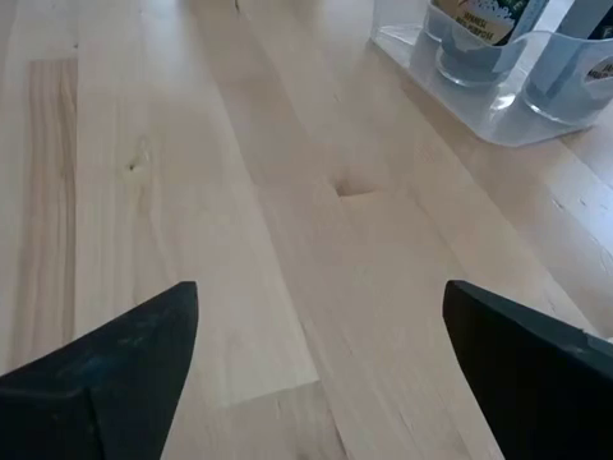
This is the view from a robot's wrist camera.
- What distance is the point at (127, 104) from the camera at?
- Around 28.3 cm.
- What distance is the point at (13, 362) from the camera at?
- Around 16.7 cm.
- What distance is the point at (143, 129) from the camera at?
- Around 26.7 cm.
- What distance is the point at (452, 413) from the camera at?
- Around 17.6 cm.
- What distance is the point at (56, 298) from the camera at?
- Around 18.7 cm.
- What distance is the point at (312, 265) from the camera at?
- Around 21.5 cm.
